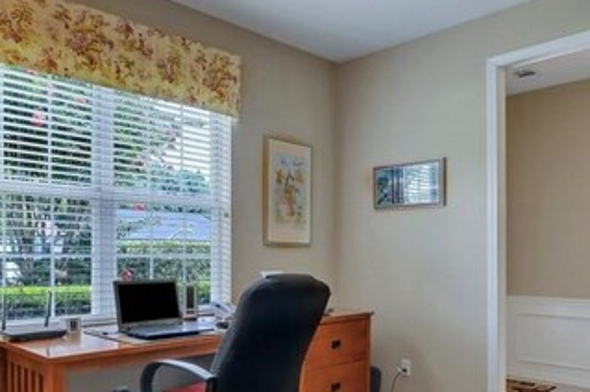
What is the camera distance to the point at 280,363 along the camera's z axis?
210 cm

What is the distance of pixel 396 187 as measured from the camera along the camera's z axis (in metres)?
4.00

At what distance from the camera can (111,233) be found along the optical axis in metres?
2.89

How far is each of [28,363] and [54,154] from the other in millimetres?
1123

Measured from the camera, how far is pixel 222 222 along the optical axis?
11.5ft

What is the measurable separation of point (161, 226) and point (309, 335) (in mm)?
1366

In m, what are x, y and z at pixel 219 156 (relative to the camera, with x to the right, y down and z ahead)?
(-0.53, -0.25, 3.54)

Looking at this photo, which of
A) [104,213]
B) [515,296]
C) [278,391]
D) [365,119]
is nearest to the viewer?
[278,391]

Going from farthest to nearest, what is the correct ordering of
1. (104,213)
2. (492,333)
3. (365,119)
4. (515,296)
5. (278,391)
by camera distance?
(515,296) → (365,119) → (492,333) → (104,213) → (278,391)

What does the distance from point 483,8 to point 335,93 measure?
4.11 feet

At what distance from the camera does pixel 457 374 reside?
3.54 m

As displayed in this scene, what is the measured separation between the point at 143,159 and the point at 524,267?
12.2 ft

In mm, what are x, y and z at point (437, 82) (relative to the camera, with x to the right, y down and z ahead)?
(963, -763, 3883)

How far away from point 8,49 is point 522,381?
4690 millimetres

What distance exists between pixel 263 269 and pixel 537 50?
219 cm

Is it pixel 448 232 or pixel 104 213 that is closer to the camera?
pixel 104 213

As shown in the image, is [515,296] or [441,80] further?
[515,296]

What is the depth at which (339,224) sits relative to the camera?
4.33 metres

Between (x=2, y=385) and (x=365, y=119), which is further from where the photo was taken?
(x=365, y=119)

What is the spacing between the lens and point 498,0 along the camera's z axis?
3515 mm

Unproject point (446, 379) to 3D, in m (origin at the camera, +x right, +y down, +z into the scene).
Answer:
(1.02, 1.28, 3.59)

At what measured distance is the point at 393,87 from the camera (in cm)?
412

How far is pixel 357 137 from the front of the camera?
14.1 feet
